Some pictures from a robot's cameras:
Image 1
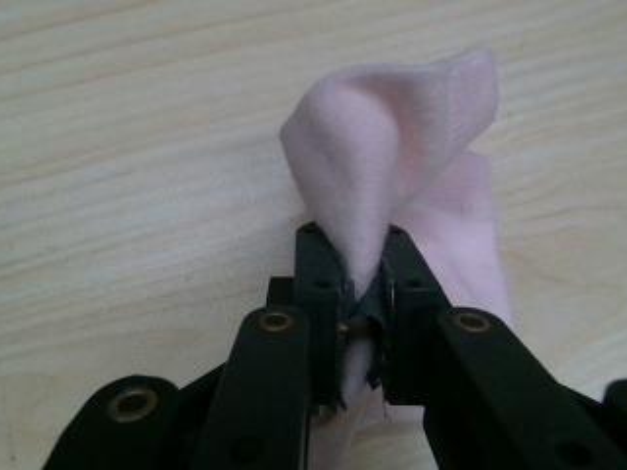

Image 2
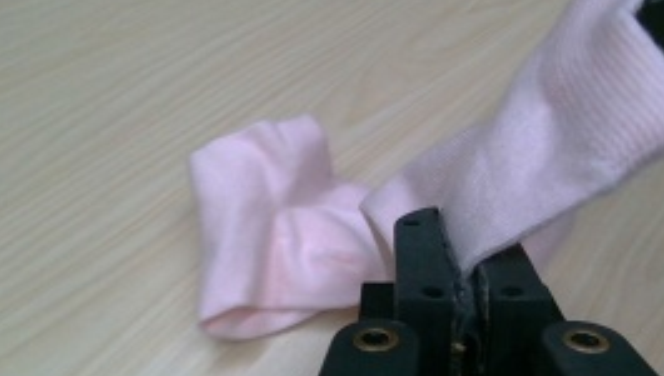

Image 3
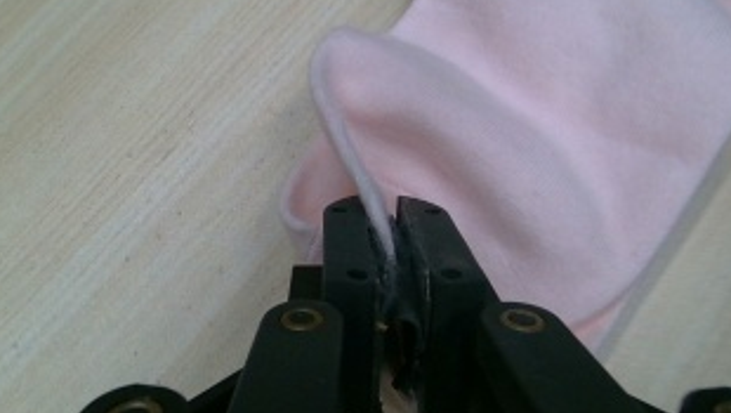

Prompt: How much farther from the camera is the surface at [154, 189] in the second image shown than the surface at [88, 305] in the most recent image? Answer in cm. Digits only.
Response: 16.0

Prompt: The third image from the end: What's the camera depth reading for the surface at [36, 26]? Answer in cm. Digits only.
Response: 14.0

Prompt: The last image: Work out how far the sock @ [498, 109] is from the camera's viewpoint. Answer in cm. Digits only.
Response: 12.5

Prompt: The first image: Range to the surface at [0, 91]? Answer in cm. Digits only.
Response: 13.4

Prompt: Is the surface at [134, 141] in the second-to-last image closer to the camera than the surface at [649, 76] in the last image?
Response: no

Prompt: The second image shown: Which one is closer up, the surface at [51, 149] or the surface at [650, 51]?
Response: surface at [650, 51]

